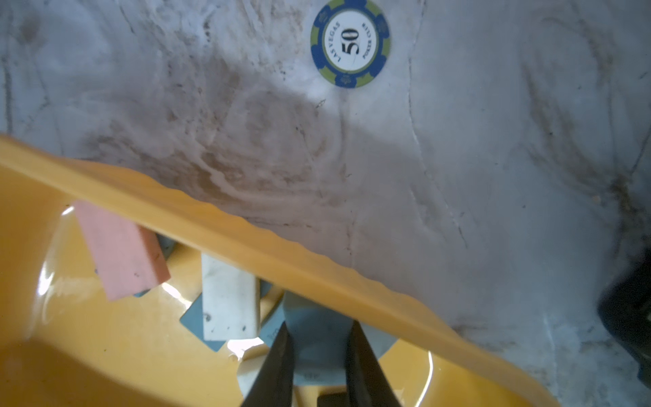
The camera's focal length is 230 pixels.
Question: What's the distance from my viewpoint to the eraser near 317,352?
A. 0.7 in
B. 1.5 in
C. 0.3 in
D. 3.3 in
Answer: D

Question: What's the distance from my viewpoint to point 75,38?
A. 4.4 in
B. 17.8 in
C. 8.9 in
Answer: A

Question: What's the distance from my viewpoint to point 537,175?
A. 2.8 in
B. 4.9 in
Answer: B

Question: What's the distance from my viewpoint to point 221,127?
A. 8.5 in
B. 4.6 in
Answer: B

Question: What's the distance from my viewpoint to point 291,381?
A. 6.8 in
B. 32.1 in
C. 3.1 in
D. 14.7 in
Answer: C

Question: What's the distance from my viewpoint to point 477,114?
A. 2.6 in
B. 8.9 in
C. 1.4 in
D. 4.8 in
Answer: D

